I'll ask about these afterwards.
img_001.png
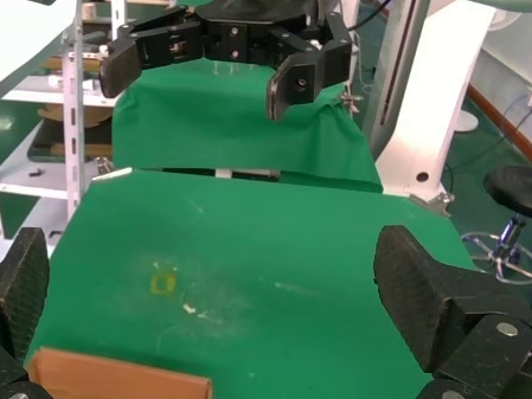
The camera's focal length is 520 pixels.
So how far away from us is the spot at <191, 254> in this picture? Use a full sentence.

The depth of the spot at <191, 254> is 70.9 centimeters.

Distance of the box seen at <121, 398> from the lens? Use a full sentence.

From where the picture was taken, the box seen at <121, 398> is about 49.2 centimeters away.

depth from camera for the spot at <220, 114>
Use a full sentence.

The camera's distance to the spot at <220, 114> comes out to 127.0 centimeters.

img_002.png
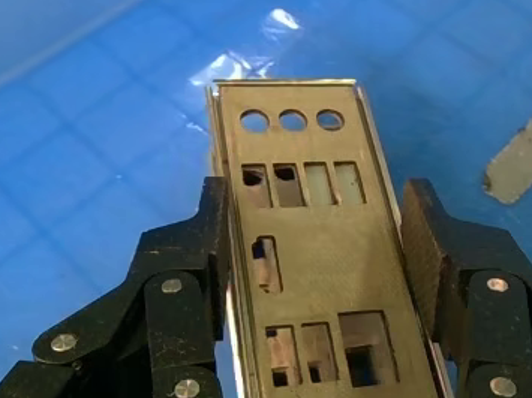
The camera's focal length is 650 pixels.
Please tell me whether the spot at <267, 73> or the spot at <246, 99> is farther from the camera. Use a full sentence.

Of the spot at <267, 73> and the spot at <246, 99>, the one farther from the camera is the spot at <267, 73>.

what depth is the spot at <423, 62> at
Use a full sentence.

From the viewpoint of this photo, the spot at <423, 62> is 23.6 centimeters away.

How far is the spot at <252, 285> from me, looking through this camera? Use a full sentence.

The spot at <252, 285> lies at roughly 15.5 centimeters from the camera.

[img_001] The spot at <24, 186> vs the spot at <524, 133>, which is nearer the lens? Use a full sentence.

For the spot at <24, 186> versus the spot at <524, 133>, closer to the camera is the spot at <24, 186>.

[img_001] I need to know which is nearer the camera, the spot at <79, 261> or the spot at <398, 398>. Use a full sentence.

Of the spot at <398, 398> and the spot at <79, 261>, the one nearer the lens is the spot at <398, 398>.

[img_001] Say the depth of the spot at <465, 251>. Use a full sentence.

The z-distance from the camera to the spot at <465, 251> is 81.7 centimeters.

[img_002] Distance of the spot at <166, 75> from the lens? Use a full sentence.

The spot at <166, 75> sits 23.9 centimeters from the camera.

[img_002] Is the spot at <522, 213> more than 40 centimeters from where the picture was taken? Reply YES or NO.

NO

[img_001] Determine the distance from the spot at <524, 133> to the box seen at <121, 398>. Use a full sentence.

The Euclidean distance from the spot at <524, 133> to the box seen at <121, 398> measures 310.6 centimeters.

